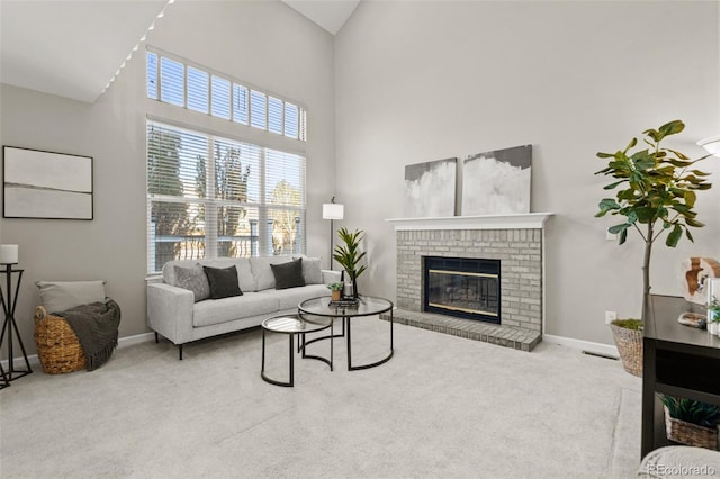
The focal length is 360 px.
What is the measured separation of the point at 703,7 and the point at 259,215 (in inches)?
194

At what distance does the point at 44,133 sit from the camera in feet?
10.5

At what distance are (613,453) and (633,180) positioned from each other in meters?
2.00

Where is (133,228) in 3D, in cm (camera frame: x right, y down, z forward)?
(-238, -11, 375)

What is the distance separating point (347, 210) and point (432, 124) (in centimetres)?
186

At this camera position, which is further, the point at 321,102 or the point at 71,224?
the point at 321,102

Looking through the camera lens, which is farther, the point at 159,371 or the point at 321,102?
the point at 321,102

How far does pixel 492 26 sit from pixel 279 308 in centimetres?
407

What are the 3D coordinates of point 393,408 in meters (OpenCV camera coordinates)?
(0.21, 1.09, 2.29)

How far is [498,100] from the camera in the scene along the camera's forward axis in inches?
161

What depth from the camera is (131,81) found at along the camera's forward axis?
3713 millimetres

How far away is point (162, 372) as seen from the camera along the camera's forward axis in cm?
293

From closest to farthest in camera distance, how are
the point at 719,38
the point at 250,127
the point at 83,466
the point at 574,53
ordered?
the point at 83,466, the point at 719,38, the point at 574,53, the point at 250,127

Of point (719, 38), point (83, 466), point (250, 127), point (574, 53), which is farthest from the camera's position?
point (250, 127)

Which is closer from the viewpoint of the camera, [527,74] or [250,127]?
[527,74]

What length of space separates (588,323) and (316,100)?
4.71 m

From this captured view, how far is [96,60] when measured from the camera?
264cm

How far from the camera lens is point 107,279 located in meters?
3.57

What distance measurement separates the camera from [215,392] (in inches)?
100.0

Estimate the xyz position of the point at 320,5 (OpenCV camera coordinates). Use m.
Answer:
(-0.60, -3.52, 5.36)

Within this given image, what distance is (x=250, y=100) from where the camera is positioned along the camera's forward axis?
479 centimetres

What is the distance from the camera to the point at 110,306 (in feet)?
10.7

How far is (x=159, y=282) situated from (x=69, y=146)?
1525 millimetres
